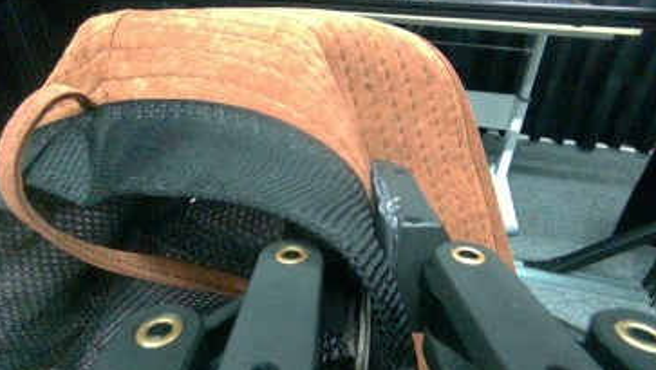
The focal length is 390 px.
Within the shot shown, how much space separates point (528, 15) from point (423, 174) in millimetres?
1035

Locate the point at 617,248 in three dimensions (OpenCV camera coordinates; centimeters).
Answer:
(85.6, 18.7, 118.4)

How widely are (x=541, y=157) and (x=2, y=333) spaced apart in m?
2.183

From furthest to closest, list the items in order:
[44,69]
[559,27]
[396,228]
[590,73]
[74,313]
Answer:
[590,73] → [44,69] → [559,27] → [74,313] → [396,228]

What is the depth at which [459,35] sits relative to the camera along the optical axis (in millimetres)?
1771

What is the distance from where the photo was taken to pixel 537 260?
52.27 inches

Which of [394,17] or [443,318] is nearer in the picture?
[443,318]

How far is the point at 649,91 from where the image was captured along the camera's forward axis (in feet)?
6.090

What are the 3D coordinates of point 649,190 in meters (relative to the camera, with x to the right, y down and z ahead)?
(0.914, 0.015, 1.135)

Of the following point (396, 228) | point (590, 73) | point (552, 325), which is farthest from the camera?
point (590, 73)

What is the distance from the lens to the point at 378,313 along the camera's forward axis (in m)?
0.080

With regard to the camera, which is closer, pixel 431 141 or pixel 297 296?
pixel 297 296

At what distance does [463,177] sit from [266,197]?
0.112m

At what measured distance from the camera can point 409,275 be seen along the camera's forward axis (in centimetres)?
8.2

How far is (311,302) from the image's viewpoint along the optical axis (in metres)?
0.063

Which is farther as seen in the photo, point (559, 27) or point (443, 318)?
point (559, 27)

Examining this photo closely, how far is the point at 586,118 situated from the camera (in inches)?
78.20

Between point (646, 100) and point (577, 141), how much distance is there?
32.9 centimetres

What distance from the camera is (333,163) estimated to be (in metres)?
0.091

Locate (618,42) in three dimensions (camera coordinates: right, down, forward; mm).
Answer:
(1311, -646, 1781)

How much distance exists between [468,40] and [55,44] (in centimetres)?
164.6

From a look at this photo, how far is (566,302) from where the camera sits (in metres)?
1.176

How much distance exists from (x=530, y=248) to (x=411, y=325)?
1.482 m
